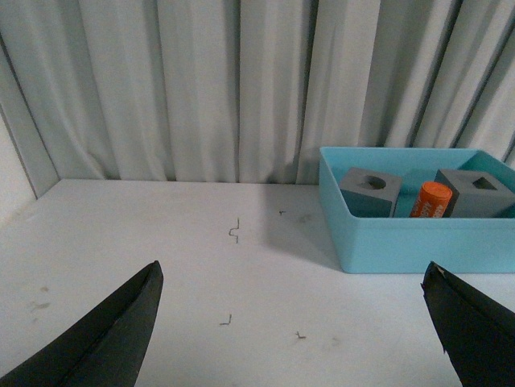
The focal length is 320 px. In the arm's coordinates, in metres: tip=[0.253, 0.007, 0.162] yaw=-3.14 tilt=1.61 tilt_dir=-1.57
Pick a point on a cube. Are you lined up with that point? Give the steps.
Cube: pixel (368, 191)
Where the gripper would land if lowered straight down: below the picture
Error right in the picture ≈ 0.169 m
Error up in the picture ≈ 0.362 m
Picture right, in the arm's axes = (cos(yaw), sin(yaw)) = (cos(-3.14), sin(-3.14)) = (-1.000, -0.002)
Picture up, in the arm's axes = (-sin(yaw), cos(yaw)) = (0.002, -1.000)
Move = error right × picture right + error up × picture up = 0.169 × (-1.000, -0.002) + 0.362 × (0.002, -1.000) = (-0.168, -0.362) m
Goal = tip + move = (0.253, 0.007) + (-0.168, -0.362) = (0.085, -0.355) m
Length of the move = √((-0.168)² + (-0.362)²) = 0.399 m
Lined up (within 0.02 m)? 0.399 ≥ 0.02, so no
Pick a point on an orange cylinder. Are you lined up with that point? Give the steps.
Orange cylinder: pixel (433, 197)
Where the gripper would land if lowered straight down: below the picture
Error right in the picture ≈ 0.257 m
Error up in the picture ≈ 0.339 m
Picture right, in the arm's axes = (cos(yaw), sin(yaw)) = (cos(-3.14), sin(-3.14)) = (-1.000, -0.002)
Picture up, in the arm's axes = (-sin(yaw), cos(yaw)) = (0.002, -1.000)
Move = error right × picture right + error up × picture up = 0.257 × (-1.000, -0.002) + 0.339 × (0.002, -1.000) = (-0.256, -0.340) m
Goal = tip + move = (0.253, 0.007) + (-0.256, -0.340) = (-0.003, -0.333) m
Length of the move = √((-0.256)² + (-0.340)²) = 0.426 m
Lined up (within 0.02 m)? 0.426 ≥ 0.02, so no
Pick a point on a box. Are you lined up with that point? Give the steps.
Box: pixel (364, 251)
Where the gripper would land if lowered straight down: below the picture
Error right in the picture ≈ 0.141 m
Error up in the picture ≈ 0.269 m
Picture right, in the arm's axes = (cos(yaw), sin(yaw)) = (cos(-3.14), sin(-3.14)) = (-1.000, -0.002)
Picture up, in the arm's axes = (-sin(yaw), cos(yaw)) = (0.002, -1.000)
Move = error right × picture right + error up × picture up = 0.141 × (-1.000, -0.002) + 0.269 × (0.002, -1.000) = (-0.140, -0.269) m
Goal = tip + move = (0.253, 0.007) + (-0.140, -0.269) = (0.113, -0.262) m
Length of the move = √((-0.140)² + (-0.269)²) = 0.303 m
Lined up (within 0.02 m)? 0.303 ≥ 0.02, so no
